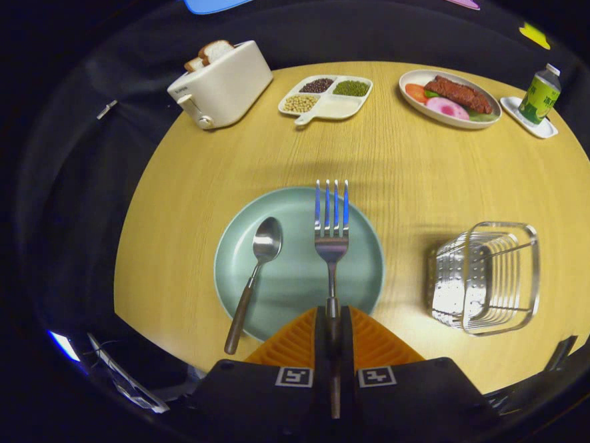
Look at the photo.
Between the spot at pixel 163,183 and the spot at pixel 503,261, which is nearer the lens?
The spot at pixel 503,261.
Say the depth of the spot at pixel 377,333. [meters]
0.098 m.
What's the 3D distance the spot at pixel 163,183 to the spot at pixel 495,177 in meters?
0.636 m.
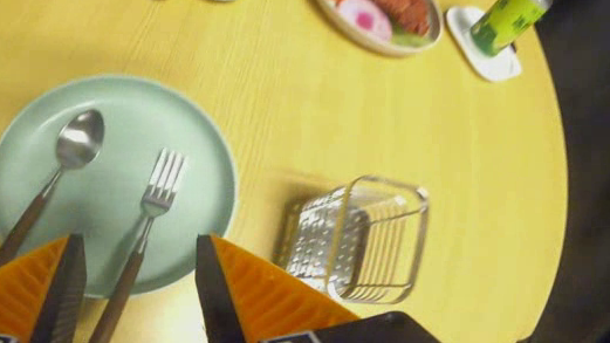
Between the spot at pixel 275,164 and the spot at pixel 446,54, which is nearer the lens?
The spot at pixel 275,164.
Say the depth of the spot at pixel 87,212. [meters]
0.264 m.
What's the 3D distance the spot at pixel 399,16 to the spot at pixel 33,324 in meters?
0.488 m.
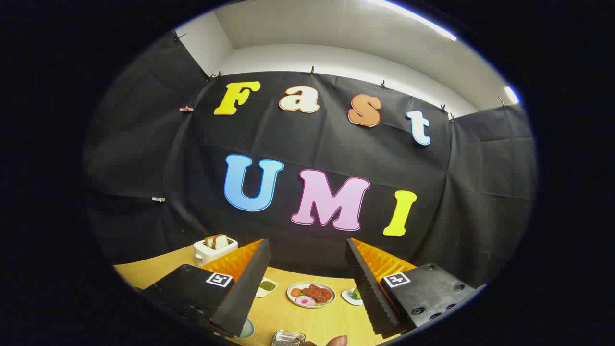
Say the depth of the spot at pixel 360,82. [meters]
0.794 m.
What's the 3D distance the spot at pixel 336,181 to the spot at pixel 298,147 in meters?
0.258 m.
